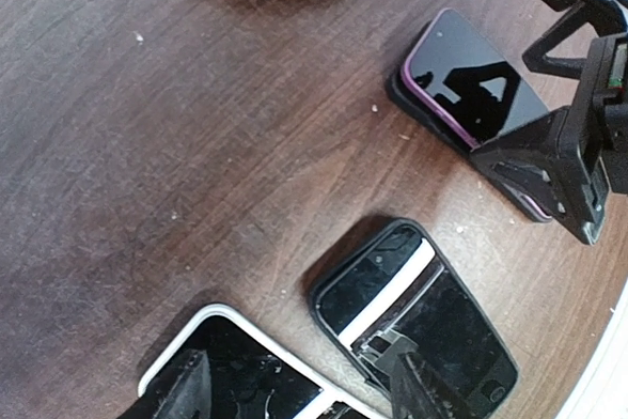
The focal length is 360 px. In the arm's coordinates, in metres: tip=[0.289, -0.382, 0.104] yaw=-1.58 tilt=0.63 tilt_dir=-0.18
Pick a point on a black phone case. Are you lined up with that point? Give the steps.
Black phone case: pixel (332, 276)
Where the gripper would land if lowered vertically: (280, 317)
Gap right in the picture: about 0.026 m
Gap up in the picture: about 0.023 m
Picture right, in the arm's axes = (cos(yaw), sin(yaw)) = (cos(-1.58), sin(-1.58)) = (-0.009, -1.000)
Picture up, in the arm's axes = (-sin(yaw), cos(yaw)) = (1.000, -0.009)
Move = gap right * picture right + gap up * picture up = 0.026 * (-0.009, -1.000) + 0.023 * (1.000, -0.009) = (0.023, -0.026) m
New position = tip + move = (0.289, -0.382) + (0.023, -0.026) = (0.312, -0.408) m
Distance to move = sqrt(0.023^2 + (-0.026)^2) = 0.035 m
Lined up (within 0.02 m)? 0.035 >= 0.02, so no
